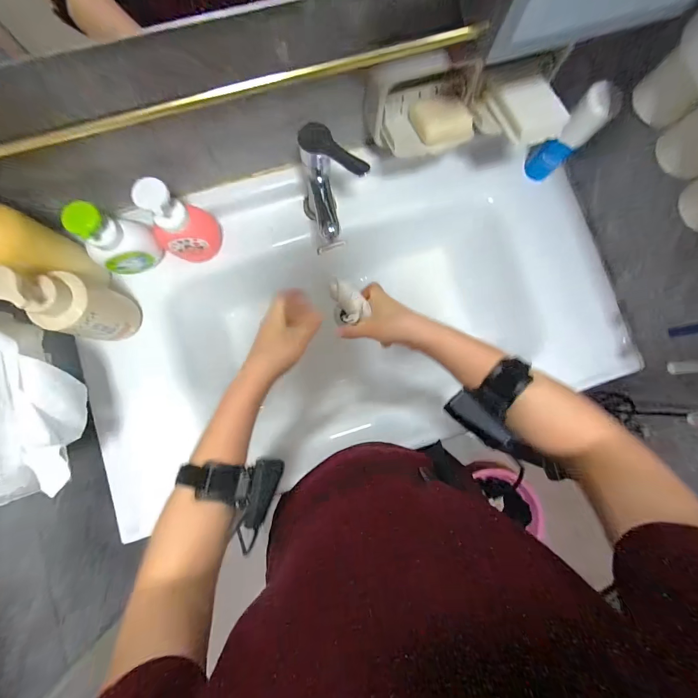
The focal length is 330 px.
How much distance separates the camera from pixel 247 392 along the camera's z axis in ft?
1.19

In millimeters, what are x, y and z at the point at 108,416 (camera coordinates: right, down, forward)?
(-390, 110, 531)

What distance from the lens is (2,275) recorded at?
346 millimetres

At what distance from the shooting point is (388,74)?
39.5cm

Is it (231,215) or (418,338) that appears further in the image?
(231,215)

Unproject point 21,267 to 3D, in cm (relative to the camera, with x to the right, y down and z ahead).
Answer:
(-40.2, -10.0, 40.3)

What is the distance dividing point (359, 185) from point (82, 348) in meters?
0.54

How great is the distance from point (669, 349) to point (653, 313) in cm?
6.1

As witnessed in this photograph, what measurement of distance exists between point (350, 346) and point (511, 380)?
1.210 ft

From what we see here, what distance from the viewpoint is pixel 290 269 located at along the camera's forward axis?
24.23 inches

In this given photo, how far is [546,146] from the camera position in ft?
1.80

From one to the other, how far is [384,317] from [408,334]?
37 mm

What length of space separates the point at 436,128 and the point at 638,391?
1.909ft

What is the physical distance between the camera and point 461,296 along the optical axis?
717mm

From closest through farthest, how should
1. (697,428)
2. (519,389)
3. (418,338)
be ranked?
(519,389), (418,338), (697,428)

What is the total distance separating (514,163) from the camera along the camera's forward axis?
1.995 feet

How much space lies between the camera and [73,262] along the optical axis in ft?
1.51

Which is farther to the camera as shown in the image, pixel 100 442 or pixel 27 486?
pixel 100 442

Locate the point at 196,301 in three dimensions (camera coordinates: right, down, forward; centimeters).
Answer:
(-26.9, -8.4, 57.8)

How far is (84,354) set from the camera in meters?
0.52

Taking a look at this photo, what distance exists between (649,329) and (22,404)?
892mm

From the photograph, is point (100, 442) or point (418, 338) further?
point (100, 442)

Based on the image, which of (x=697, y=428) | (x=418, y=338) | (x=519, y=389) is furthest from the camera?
(x=697, y=428)
